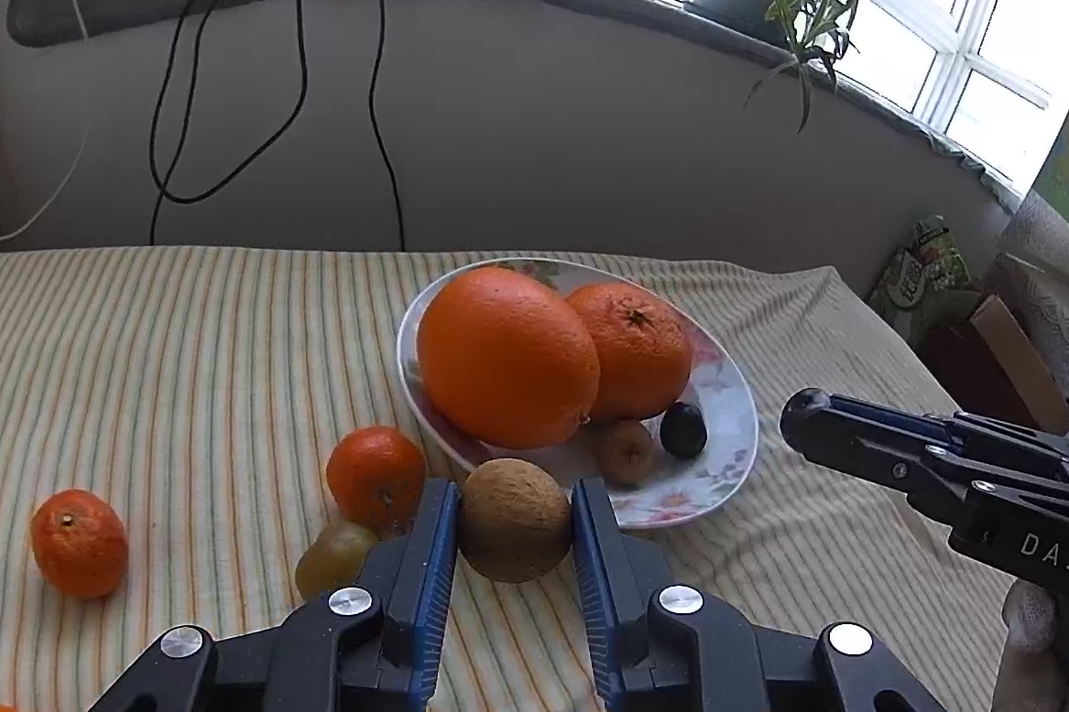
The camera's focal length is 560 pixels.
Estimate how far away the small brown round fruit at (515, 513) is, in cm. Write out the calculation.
Real size ≈ 2.6 cm
Opposite edges: (515, 459), (515, 582)
Apparent size = 582 - 459 = 123 px
Distance = focal length × real size / apparent size = 560 × 2.6 / 123 = 11.8 cm
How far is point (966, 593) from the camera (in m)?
0.23
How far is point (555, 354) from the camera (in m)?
0.20
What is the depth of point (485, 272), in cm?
21.8
